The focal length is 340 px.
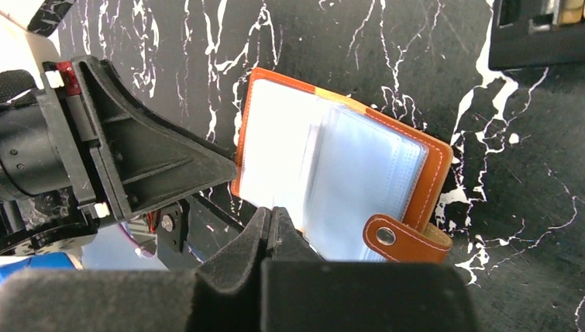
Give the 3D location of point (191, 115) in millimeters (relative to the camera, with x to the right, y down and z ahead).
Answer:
(-95, -47, 316)

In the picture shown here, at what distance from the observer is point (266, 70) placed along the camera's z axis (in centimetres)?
23.7

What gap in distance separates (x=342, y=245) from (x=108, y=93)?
170mm

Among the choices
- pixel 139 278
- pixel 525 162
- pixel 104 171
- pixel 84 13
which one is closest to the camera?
pixel 139 278

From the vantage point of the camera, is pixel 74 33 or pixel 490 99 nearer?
pixel 490 99

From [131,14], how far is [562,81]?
1.221ft

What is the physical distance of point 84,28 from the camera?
1.422 feet

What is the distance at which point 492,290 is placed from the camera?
6.82 inches

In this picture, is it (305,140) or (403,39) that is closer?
(403,39)

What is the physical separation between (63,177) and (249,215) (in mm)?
139

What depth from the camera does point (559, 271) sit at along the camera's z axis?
15.3 centimetres

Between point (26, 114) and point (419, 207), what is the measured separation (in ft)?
0.75

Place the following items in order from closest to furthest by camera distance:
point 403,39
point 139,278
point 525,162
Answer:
point 139,278, point 525,162, point 403,39

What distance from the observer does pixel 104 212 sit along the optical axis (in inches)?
8.07

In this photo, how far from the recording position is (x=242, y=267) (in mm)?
80

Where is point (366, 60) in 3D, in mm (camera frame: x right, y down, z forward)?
(43, -60, 194)

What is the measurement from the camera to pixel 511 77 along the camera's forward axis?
15.1 centimetres

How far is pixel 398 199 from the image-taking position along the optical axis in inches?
6.62

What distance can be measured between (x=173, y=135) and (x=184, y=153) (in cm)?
1.4

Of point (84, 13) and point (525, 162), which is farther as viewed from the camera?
point (84, 13)

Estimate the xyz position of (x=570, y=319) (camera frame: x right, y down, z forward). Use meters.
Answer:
(0.129, 0.071, 0.153)

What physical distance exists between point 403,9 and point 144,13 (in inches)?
10.59

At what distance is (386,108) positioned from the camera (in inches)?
7.55
